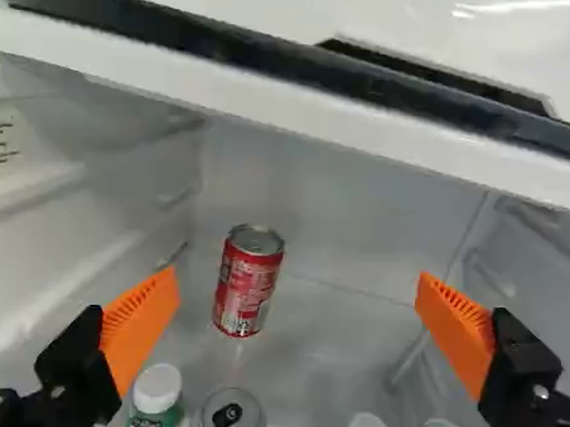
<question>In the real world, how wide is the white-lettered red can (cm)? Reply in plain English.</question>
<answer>Looks like 5.4cm.</answer>
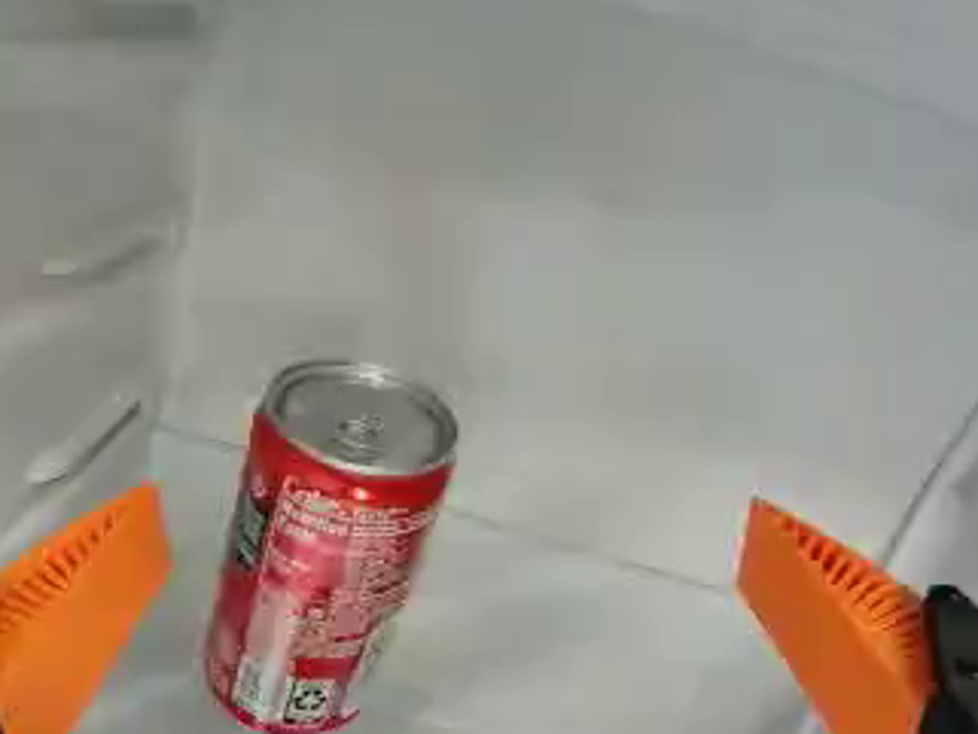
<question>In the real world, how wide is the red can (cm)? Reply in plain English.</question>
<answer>Looks like 5.2cm.</answer>
